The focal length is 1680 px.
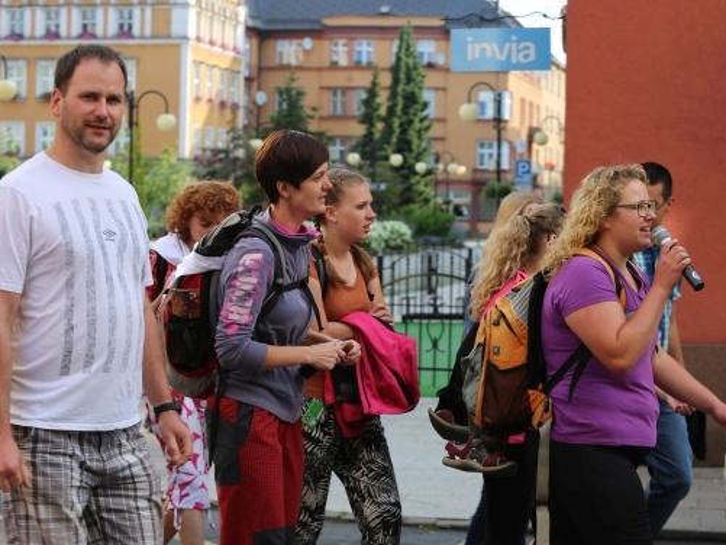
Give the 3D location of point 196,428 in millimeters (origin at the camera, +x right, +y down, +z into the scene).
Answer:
(-727, 679, 7334)

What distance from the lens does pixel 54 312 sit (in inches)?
176

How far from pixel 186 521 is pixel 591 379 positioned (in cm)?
255

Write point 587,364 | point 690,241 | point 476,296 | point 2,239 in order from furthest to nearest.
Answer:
point 690,241, point 476,296, point 587,364, point 2,239

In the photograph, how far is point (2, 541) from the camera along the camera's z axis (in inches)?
341

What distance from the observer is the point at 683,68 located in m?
11.2

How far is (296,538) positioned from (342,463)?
327 mm

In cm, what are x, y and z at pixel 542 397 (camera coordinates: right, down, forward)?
(58, 41, 545)

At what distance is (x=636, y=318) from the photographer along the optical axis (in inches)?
203

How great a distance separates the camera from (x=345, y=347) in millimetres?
5540

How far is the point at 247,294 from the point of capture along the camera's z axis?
17.6 ft

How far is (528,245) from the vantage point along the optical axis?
6.67 m

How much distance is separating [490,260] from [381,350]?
0.75 m

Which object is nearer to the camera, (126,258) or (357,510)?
(126,258)

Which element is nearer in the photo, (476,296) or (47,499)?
(47,499)

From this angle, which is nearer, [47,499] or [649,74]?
[47,499]

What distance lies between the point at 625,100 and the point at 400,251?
104 ft

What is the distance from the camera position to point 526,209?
6.94 meters

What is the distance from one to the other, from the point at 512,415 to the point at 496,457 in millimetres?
402

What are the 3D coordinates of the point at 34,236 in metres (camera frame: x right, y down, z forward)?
(-0.87, -0.09, 4.44)

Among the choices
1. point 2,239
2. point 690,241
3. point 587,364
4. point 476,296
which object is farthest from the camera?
point 690,241

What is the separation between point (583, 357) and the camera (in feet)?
17.3

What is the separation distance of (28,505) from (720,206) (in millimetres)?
7524
